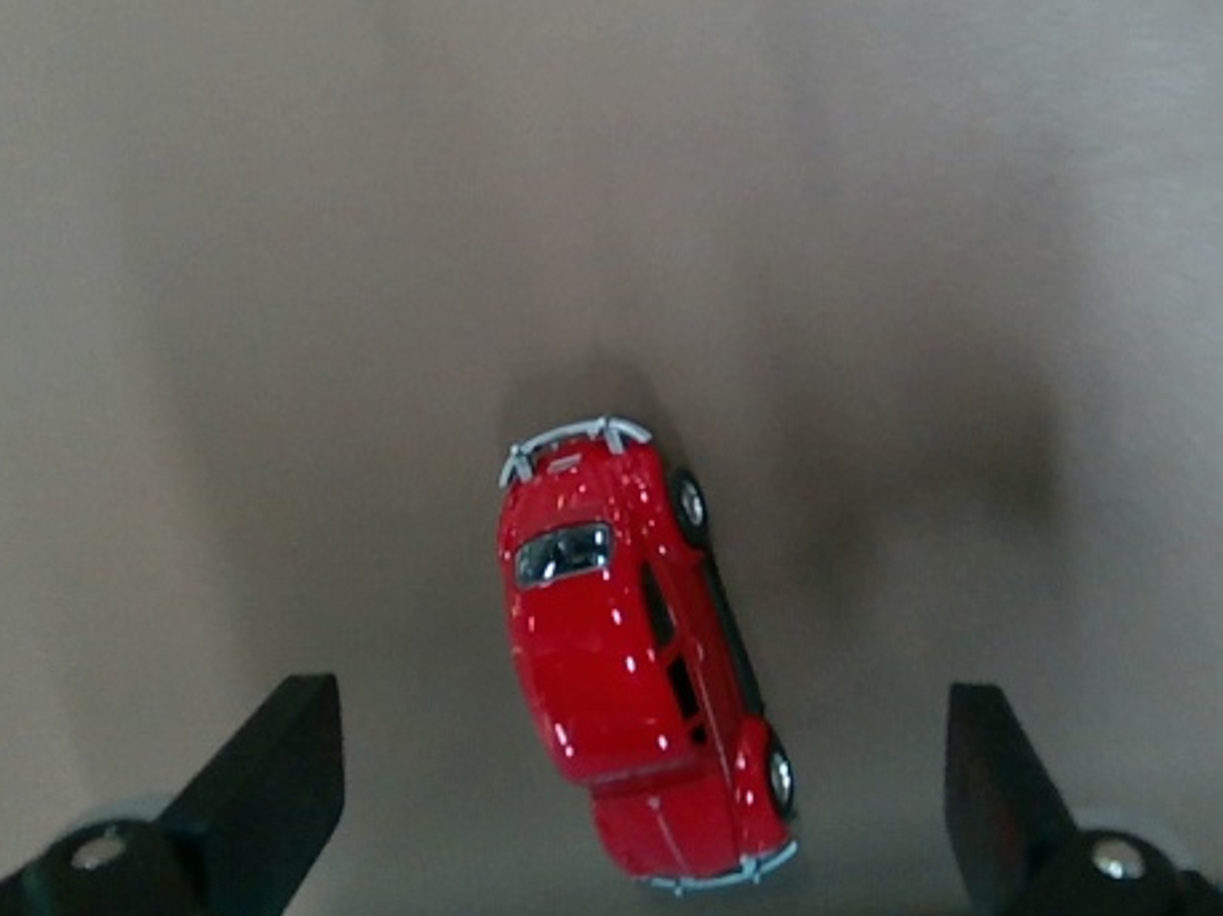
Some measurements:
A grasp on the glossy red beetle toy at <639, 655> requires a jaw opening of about 5 cm.
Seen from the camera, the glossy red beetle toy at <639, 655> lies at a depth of 21 cm.
